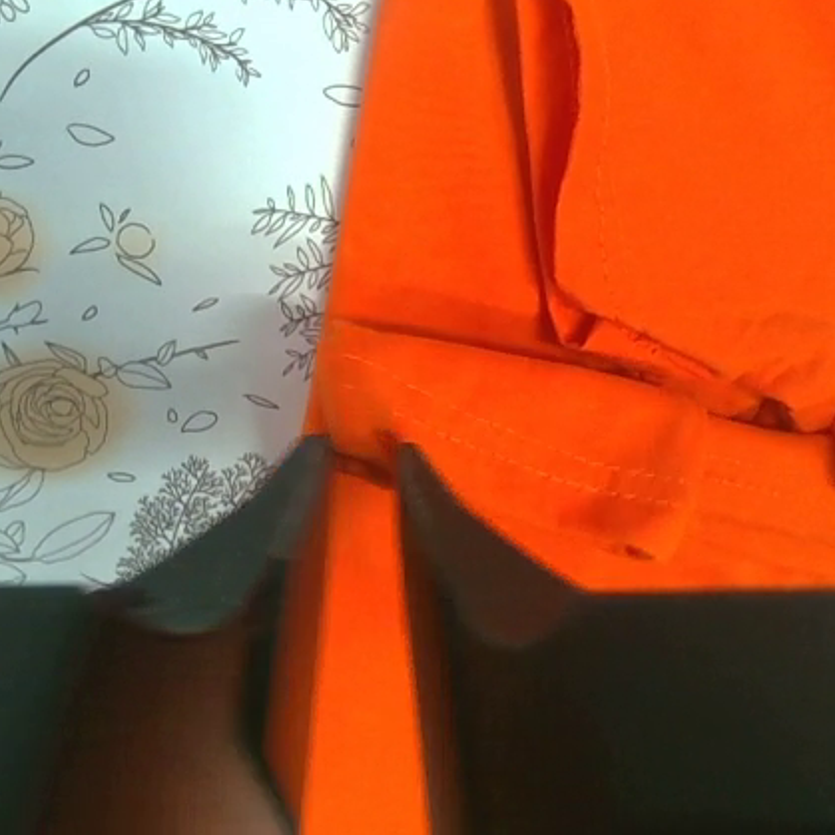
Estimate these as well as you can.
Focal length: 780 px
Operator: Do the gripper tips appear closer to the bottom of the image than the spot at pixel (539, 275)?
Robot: Yes.
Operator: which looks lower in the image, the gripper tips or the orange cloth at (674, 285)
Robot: The gripper tips.
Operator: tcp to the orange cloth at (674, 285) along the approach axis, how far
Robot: 5.2 centimetres.
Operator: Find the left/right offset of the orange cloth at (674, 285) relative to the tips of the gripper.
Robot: Right by 7.5 centimetres.
